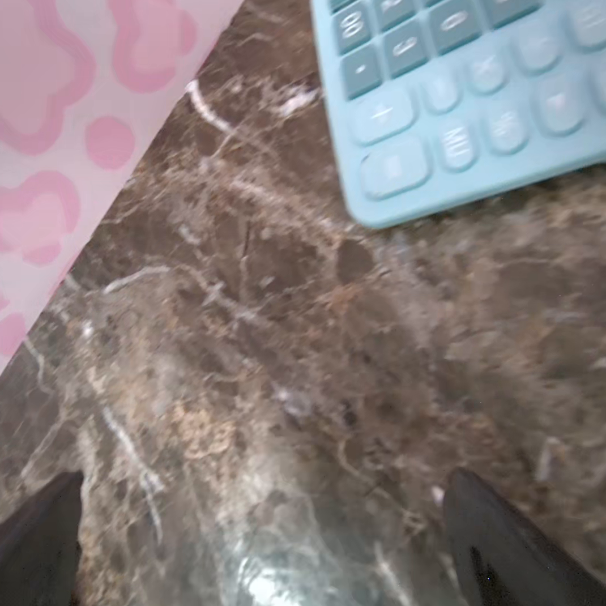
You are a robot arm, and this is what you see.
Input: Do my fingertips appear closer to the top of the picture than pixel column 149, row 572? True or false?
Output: True.
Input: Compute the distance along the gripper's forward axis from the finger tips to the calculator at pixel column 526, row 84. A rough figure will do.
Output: Only counting the approach direction, the calculator at pixel column 526, row 84 is forward of the fingertip plane by 7 centimetres.
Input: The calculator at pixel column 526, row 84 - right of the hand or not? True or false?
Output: true
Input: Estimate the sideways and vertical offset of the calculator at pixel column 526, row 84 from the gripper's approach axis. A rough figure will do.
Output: The in-plane displacement from the gripper axis to the calculator at pixel column 526, row 84 amounts to 8 centimetres right and 8 centimetres up.
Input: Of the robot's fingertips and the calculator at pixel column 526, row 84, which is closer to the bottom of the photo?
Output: The robot's fingertips are closer to the bottom edge than the calculator at pixel column 526, row 84.
